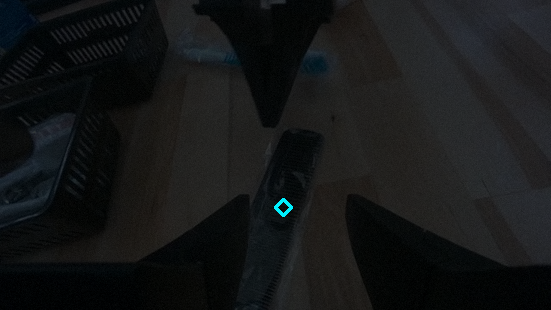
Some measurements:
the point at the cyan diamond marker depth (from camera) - 16.9 cm
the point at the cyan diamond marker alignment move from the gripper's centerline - Left 0.6 cm / down 3.0 cm
